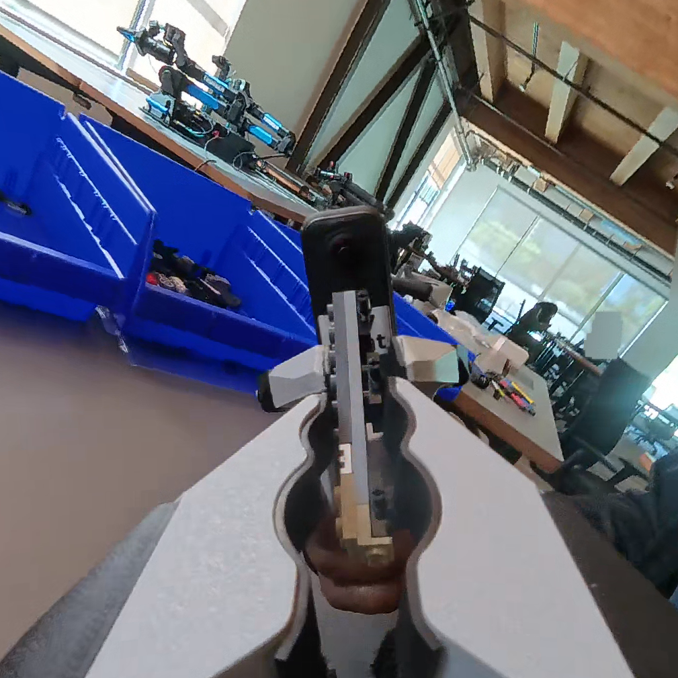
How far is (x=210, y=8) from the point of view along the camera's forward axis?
4272 mm

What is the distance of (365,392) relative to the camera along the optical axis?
14.0cm

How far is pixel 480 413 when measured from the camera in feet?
3.35

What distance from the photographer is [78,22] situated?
11.376 feet

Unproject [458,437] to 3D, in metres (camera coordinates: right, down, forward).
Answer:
(0.025, 0.021, 0.108)

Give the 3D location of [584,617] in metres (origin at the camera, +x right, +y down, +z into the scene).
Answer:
(0.033, 0.038, 0.066)

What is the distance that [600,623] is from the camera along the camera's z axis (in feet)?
0.21

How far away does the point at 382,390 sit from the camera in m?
0.14

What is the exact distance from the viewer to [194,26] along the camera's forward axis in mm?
4228

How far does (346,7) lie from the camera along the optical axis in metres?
5.59

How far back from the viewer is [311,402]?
4.91 inches

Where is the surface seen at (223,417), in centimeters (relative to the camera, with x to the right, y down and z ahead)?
(-9.1, 6.9, 43.0)
